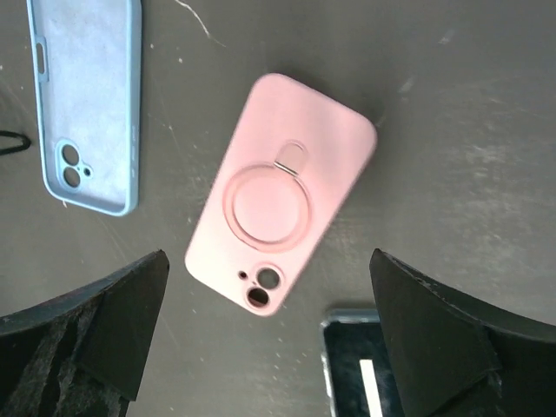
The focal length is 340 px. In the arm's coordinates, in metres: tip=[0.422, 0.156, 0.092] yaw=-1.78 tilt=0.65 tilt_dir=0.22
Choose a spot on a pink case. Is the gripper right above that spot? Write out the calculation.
Pink case: at (278, 226)
Going straight down, the gripper lands at: (302, 216)
Offset right in the image ≈ -0.016 m
Offset up in the image ≈ -0.008 m
Image right, in the arm's axes = (cos(yaw), sin(yaw)) = (cos(-1.78), sin(-1.78)) = (-0.208, -0.978)
Image up, in the arm's axes = (-sin(yaw), cos(yaw)) = (0.978, -0.208)
Move = offset right × image right + offset up × image up = -0.016 × (-0.208, -0.978) + (-0.008) × (0.978, -0.208) = (-0.004, 0.017) m
Target = tip + move = (0.422, 0.156) + (-0.004, 0.017) = (0.418, 0.173) m
Distance to move = √((-0.004)² + 0.017²) = 0.017 m
Lined up (within 0.02 m)? 0.017 < 0.02, so yes
